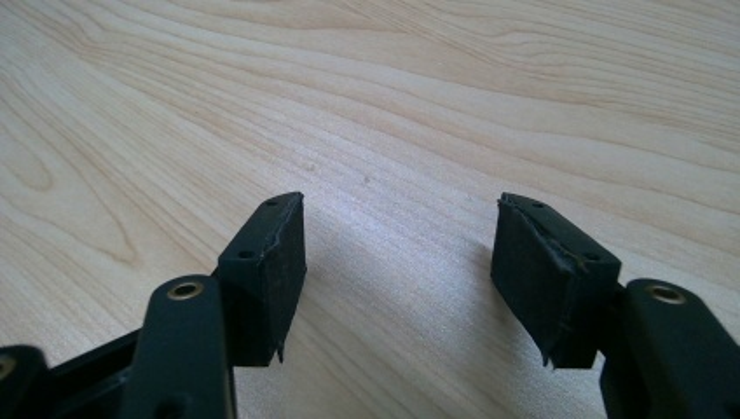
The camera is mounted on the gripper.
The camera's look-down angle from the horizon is 60 deg.
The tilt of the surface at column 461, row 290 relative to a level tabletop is 0 deg.
